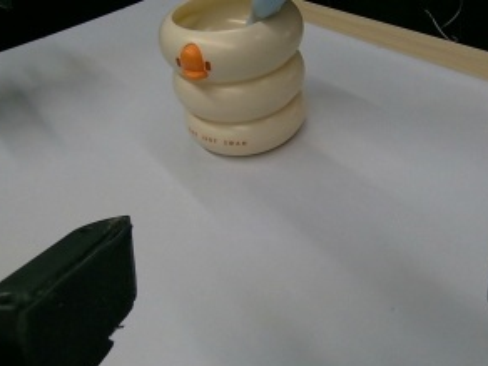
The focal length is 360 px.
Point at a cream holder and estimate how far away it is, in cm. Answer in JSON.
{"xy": [234, 61], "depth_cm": 22.9}
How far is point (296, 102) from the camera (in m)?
0.280
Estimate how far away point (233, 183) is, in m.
0.276
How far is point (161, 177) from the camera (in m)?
0.290
